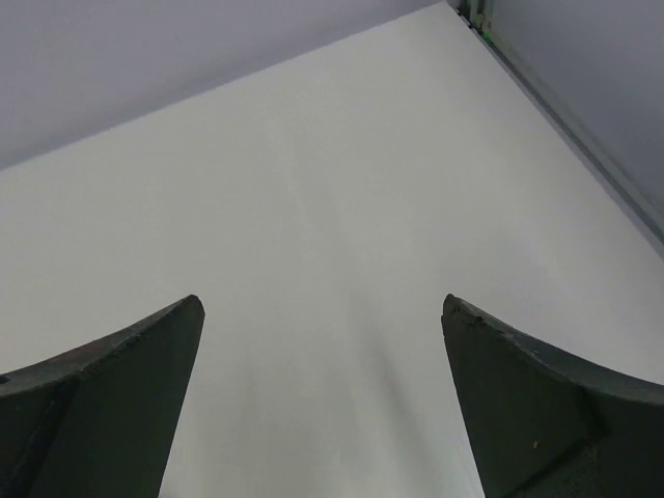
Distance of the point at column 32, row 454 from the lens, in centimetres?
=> 6.4cm
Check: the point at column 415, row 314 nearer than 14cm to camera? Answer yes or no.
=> no
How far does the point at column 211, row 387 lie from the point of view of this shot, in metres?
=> 0.318m
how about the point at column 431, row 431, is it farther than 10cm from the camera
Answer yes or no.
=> yes
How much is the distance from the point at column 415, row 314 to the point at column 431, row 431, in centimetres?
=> 8.3cm
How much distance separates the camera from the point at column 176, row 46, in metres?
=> 0.457m
